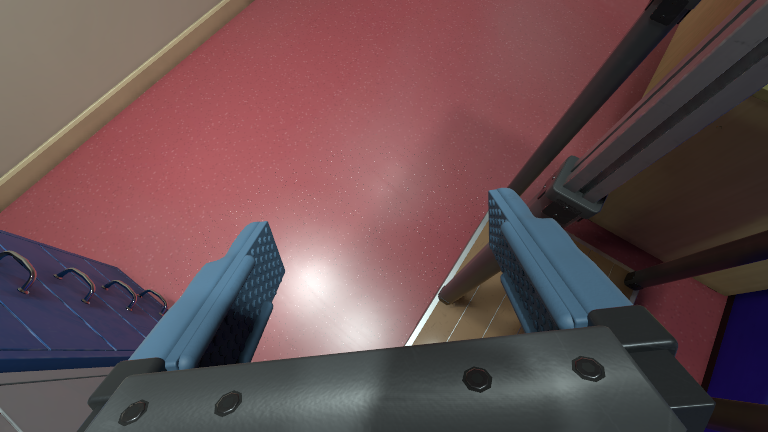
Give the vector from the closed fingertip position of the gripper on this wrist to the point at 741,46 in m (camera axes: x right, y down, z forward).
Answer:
(0.210, -0.106, 0.046)

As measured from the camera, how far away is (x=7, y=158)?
1.347 meters

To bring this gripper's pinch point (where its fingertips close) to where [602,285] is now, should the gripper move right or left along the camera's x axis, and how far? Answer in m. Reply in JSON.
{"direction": "right", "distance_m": 0.055}

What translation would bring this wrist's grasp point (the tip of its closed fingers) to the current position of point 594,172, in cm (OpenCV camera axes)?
(20.9, -5.1, 18.5)

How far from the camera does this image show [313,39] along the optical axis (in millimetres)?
1790

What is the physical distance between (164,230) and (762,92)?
186.6cm

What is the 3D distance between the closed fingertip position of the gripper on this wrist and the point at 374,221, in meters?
1.268

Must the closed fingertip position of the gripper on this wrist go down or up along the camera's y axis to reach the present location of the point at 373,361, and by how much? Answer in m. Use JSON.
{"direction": "down", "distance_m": 0.019}

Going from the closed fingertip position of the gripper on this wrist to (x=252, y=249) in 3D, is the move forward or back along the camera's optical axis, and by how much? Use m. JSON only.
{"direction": "back", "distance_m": 0.021}

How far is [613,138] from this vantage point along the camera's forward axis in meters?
0.300

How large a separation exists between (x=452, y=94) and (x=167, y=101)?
1.364 metres

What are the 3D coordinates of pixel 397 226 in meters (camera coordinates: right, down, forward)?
(0.056, 0.043, 1.414)

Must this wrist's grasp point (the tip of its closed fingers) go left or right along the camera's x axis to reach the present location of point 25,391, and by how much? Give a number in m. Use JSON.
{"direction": "left", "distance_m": 0.503}

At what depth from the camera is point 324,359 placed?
0.214 feet

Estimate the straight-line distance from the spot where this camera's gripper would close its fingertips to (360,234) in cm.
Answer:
125.1

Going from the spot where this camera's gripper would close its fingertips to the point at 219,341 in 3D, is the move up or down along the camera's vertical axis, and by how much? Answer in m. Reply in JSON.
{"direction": "down", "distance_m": 0.030}

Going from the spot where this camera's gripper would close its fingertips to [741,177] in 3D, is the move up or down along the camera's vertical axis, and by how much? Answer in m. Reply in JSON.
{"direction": "up", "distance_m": 0.112}

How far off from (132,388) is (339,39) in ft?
6.499

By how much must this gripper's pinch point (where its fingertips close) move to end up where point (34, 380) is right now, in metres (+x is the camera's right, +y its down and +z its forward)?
(-0.521, 0.239, 0.360)

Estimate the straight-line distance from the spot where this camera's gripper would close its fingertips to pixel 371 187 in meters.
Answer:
1.332
